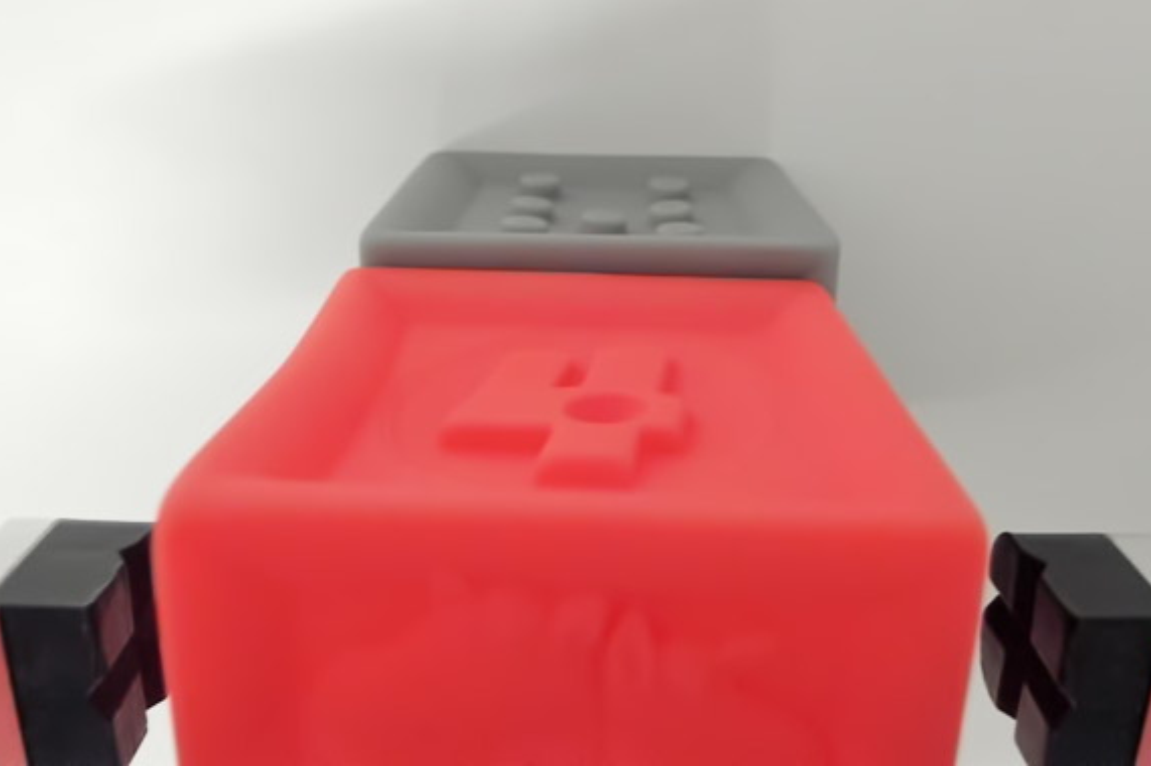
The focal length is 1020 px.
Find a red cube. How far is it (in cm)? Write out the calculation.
Location: (531, 519)
Opposite edges: (160, 517), (976, 517)
Size in the image = 976 - 160 = 816 px
Real size ≈ 5.6 cm
Depth = focal length * real size / size in the image = 1020 * 5.6 / 816 = 7.0 cm
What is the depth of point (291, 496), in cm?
7.1
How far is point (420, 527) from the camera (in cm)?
7.0
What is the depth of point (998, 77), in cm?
16.7
